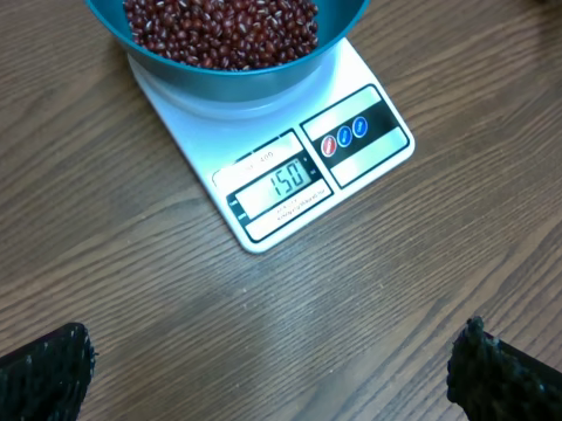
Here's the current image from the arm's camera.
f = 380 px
Query: Please tell me the depth of the surface at (124, 235) as seen from the camera. [cm] Just the number.
Result: 26.2
Query: How far into the scene is the surface at (48, 187), counting from the camera in cm? Just the number.
Result: 26.4
Query: The surface at (50, 157) is how far from the camera in cm? Just the number.
Result: 26.9
Query: depth of the surface at (238, 103)
[cm] Just the number.
Result: 24.6
Query: If you stretched a string from the surface at (94, 33) straight to the surface at (238, 103), how long would it be in cm? Just the number.
Result: 14.7
Query: Quick one: depth of the surface at (59, 303) in cm? Just the number.
Result: 24.8
Query: Not the pixel distance, the real one: how far is the surface at (59, 303) from the surface at (216, 170) in cm? Just the number.
Result: 13.6
